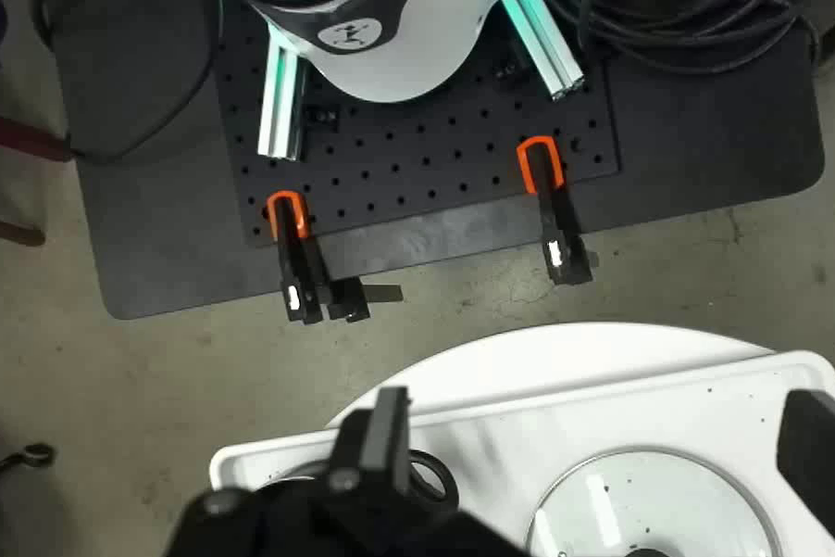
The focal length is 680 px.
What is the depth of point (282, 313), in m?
1.561
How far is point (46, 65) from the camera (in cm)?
158.6
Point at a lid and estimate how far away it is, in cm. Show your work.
Location: (657, 504)
Opposite edges: (540, 504), (756, 512)
Size in the image = sqrt((756 - 540)^2 + (512 - 504)^2) = 216 px
Real size: about 21.0 cm
Depth = focal length * real size / size in the image = 680 * 21.0 / 216 = 66.1 cm
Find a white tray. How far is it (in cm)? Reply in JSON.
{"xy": [723, 398], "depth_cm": 65.7}
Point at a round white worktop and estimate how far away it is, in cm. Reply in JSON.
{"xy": [554, 356], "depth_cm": 69.2}
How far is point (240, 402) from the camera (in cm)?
161.8
